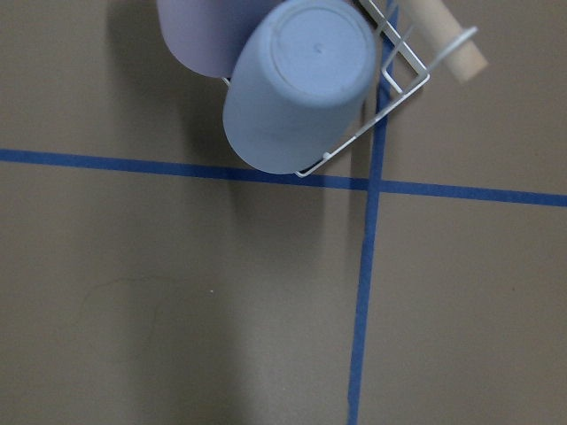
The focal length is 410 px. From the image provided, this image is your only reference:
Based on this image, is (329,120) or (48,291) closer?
(329,120)

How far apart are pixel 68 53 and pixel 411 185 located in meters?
0.298

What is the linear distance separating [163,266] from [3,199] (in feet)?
0.456

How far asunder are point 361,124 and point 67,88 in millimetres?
239

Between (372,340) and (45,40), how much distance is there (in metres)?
0.361

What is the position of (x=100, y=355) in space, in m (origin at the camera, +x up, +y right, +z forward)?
(-0.118, -0.150, 0.334)

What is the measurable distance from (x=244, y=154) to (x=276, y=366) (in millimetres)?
192

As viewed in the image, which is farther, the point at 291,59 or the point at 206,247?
the point at 206,247

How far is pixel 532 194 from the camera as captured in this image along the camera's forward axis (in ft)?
1.126

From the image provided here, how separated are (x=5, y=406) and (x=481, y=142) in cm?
44.9

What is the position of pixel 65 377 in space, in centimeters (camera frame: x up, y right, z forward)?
(-13.7, -17.9, 33.3)

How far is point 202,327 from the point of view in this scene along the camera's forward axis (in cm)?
33.6

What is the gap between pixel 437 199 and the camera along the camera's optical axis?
34.1 cm

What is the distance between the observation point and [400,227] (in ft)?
1.117

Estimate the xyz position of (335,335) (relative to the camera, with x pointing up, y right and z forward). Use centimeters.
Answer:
(-10.4, 4.3, 34.1)

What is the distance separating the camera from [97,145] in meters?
0.330

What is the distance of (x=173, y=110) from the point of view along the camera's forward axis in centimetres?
33.1

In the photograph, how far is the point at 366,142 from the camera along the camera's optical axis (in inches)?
13.29

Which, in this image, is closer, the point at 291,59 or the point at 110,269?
the point at 291,59

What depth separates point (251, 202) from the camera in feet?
1.098

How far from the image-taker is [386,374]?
34.3 cm
